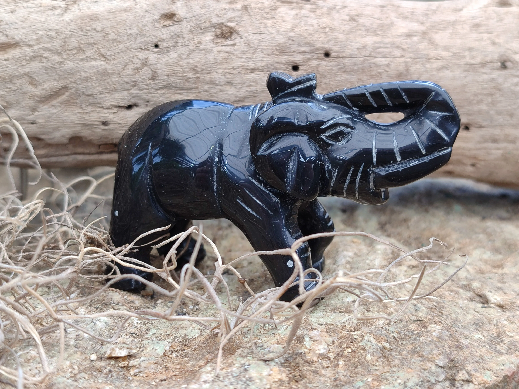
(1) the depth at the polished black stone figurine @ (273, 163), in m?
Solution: Somewhere near 0.187m.
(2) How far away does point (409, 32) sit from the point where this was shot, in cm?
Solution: 24.0cm or so.
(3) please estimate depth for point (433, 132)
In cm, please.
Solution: 18.2cm or so.
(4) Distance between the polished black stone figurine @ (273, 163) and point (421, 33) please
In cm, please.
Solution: Roughly 8.8cm.
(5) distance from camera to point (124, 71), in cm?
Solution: About 23.2cm.
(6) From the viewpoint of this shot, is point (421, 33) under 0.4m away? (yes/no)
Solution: yes
